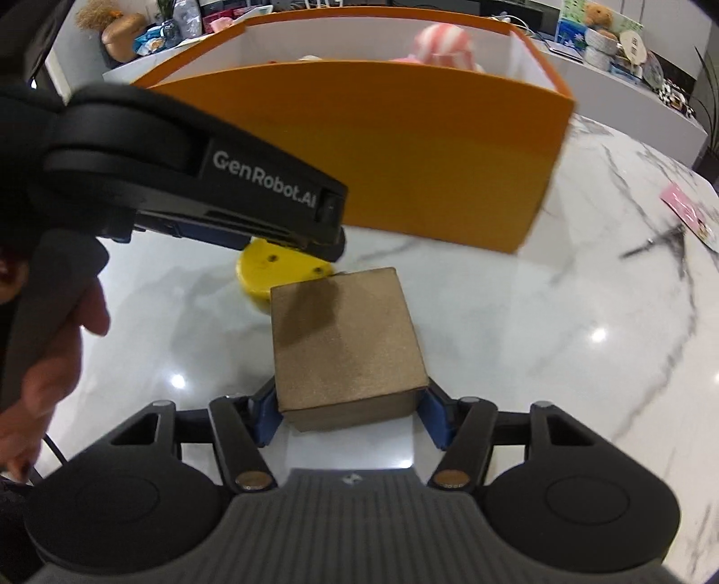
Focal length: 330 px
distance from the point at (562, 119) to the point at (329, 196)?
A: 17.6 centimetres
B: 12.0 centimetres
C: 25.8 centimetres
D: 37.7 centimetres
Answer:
B
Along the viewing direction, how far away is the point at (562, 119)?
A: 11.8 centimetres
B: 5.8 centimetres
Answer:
A
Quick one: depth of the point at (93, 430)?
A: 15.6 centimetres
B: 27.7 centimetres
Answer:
A
